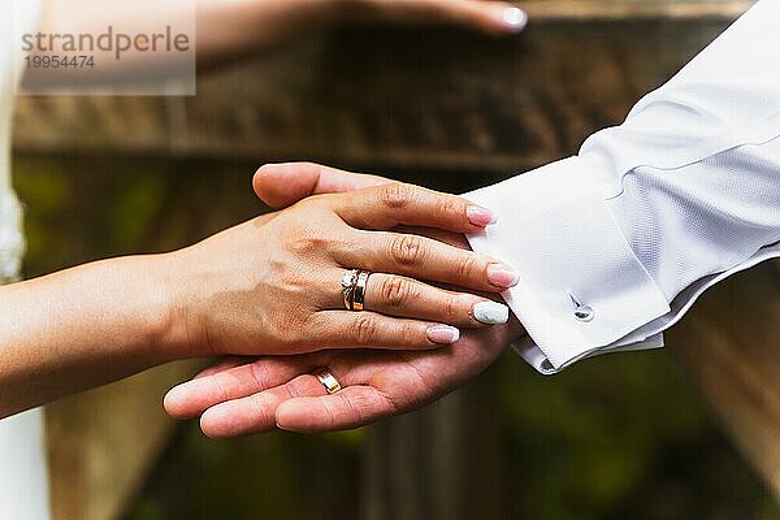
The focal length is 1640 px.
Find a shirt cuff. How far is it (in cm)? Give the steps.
Position in the image: (568, 263)
Opposite edges: (519, 177), (612, 349)
Size in the image = √((612 − 519)² + (349 − 177)²) = 196 px
Real size ≈ 10.0 cm
Depth = focal length × real size / size in the image = 1640 × 10.0 / 196 = 83.7 cm
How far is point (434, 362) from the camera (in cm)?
83.6
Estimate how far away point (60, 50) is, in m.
1.069
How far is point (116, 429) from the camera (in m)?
1.243
